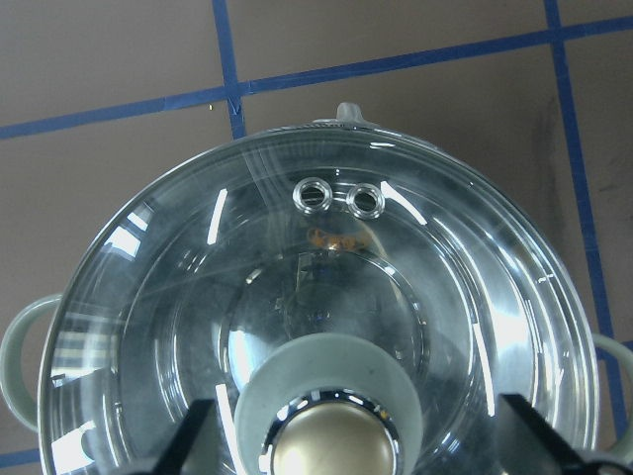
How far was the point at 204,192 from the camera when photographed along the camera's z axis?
203 millimetres

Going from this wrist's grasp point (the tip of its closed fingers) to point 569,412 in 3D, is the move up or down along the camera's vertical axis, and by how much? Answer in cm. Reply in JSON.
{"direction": "down", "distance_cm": 2.0}

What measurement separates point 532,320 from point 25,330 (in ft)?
0.780

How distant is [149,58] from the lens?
33.1cm

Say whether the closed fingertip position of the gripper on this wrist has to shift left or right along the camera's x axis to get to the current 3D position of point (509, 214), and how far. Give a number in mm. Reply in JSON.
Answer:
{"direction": "right", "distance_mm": 71}

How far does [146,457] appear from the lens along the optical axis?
0.216 m

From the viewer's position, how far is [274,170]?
0.677ft

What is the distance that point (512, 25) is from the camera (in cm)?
33.3

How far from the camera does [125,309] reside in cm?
20.9

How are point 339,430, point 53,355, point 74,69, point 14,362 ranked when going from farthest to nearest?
point 74,69, point 14,362, point 53,355, point 339,430

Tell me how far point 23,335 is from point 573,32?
0.397m

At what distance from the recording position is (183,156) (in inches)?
13.08

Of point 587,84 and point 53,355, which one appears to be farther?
point 587,84

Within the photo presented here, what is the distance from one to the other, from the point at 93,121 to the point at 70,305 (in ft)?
0.628

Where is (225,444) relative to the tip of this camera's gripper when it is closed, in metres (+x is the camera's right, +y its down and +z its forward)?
(-0.060, 0.046, 0.071)

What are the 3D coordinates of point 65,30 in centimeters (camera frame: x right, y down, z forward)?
(-18.7, -14.9, 33.1)

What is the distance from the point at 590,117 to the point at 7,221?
0.433 m

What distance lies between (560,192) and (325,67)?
0.194 meters

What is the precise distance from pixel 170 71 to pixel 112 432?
0.797 feet

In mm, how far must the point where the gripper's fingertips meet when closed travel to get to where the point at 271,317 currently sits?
101

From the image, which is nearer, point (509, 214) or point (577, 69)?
point (509, 214)

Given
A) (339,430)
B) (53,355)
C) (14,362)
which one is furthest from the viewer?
(14,362)

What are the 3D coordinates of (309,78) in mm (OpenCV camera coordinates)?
(-10, -113, 332)

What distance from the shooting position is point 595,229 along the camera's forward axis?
33.4 cm

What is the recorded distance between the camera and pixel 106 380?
207 millimetres

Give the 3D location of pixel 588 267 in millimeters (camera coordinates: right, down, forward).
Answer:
(195, 24, 334)

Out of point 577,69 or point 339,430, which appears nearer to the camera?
point 339,430
